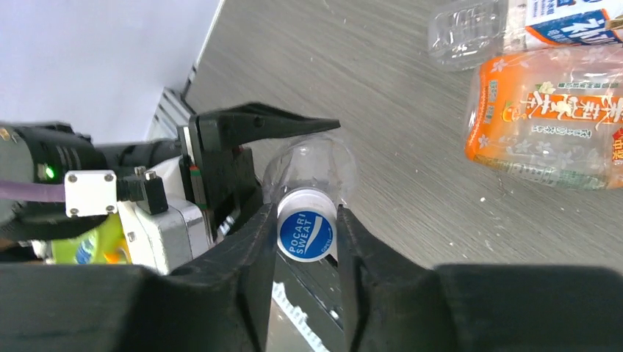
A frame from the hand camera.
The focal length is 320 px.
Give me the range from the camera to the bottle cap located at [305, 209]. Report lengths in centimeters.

14.3 cm.

